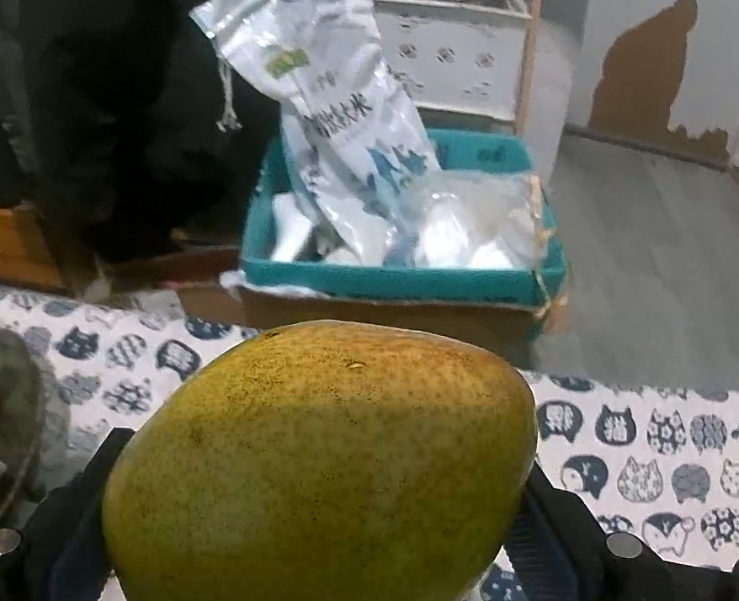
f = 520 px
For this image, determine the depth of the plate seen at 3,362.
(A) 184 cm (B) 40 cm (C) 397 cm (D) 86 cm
B
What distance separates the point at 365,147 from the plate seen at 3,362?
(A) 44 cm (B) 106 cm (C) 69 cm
A
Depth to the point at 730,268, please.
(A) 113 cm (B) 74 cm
A
